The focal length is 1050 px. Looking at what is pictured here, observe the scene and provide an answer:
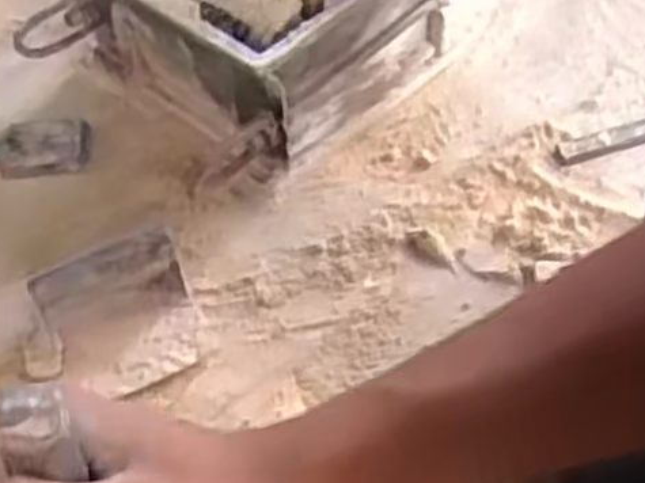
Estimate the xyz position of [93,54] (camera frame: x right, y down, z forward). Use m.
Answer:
(-0.207, -0.169, 0.952)

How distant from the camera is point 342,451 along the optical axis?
339mm

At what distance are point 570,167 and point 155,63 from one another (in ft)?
1.184

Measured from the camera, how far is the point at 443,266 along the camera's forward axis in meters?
0.825

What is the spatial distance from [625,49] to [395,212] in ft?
0.994

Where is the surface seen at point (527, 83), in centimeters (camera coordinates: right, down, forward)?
(18.8, -14.5, 96.8)

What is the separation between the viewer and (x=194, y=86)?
2.875ft

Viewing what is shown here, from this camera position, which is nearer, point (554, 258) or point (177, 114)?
point (554, 258)

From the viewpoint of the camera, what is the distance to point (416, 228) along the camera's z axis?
0.845 m

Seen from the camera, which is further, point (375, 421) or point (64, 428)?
point (375, 421)

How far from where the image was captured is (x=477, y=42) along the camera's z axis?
100.2 cm

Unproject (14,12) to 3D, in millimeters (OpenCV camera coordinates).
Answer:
(-305, -226, 1041)

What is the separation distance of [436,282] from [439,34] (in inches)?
10.28

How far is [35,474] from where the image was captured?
0.284m

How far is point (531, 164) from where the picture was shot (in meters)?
0.885

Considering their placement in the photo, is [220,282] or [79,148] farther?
[79,148]

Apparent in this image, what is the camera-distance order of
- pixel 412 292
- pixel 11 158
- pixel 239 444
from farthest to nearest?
pixel 11 158 > pixel 412 292 > pixel 239 444

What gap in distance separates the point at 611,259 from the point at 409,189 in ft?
1.578

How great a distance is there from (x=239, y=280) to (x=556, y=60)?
0.385m

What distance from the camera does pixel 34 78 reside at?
96.7 cm

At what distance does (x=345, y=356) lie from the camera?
2.536 ft

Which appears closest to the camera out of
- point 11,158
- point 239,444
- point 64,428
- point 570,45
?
point 64,428

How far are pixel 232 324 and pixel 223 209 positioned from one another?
11.8 centimetres
